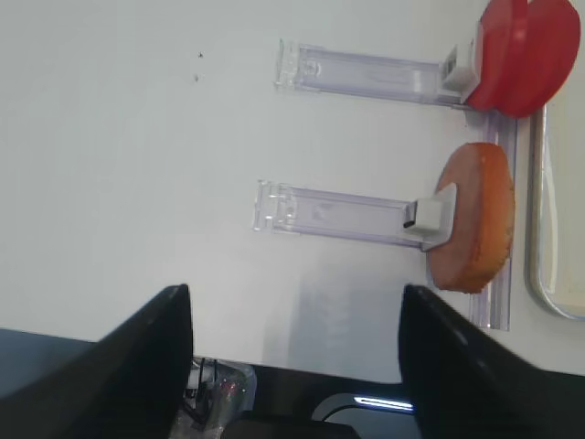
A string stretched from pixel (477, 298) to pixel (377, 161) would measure 12.2 cm.
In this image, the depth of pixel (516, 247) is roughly 33.1 cm.
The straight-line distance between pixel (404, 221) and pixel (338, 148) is 7.4 cm.
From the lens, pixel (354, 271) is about 32.5 cm away.
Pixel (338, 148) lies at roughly 34.4 cm from the camera.
